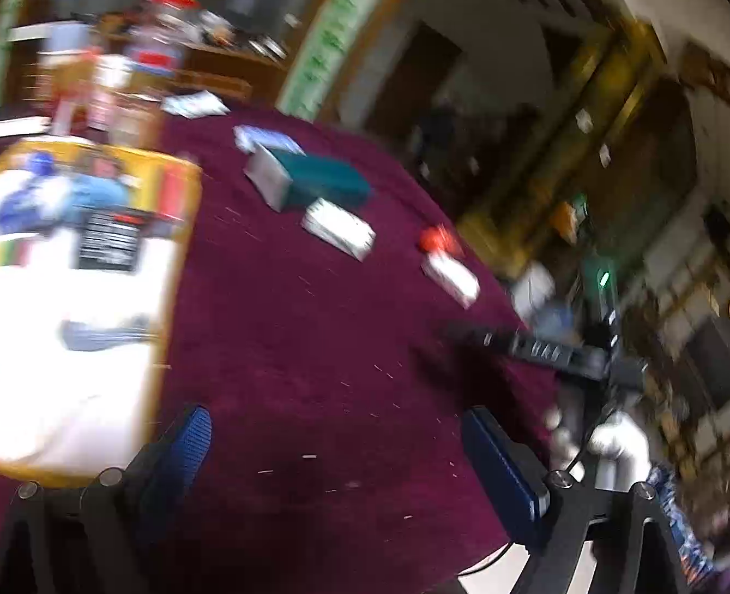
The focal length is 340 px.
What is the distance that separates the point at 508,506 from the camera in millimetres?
77

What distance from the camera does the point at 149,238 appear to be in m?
0.25

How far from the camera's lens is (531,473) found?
76 mm

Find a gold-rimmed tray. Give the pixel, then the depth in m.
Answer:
(180, 242), 0.270 m

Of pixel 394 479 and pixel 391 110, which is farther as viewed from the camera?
pixel 391 110

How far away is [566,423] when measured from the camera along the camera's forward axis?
22.3 cm

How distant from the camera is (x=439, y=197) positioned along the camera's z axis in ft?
9.94

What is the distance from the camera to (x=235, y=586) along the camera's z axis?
0.374ft

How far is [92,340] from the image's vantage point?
0.16 meters

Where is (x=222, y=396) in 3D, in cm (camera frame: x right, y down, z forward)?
(-9.1, 6.4, 19.6)

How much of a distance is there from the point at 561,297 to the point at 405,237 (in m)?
2.71

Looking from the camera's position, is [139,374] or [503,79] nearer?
[139,374]

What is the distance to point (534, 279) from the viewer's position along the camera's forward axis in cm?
240.5

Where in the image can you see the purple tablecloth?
(312, 320)

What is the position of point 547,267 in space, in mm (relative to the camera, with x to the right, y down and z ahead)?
(1520, -255, 2497)

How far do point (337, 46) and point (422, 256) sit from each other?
1.25 metres

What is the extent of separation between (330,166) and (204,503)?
42.3cm

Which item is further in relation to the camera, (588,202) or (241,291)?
(588,202)

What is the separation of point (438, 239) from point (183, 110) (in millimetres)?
523
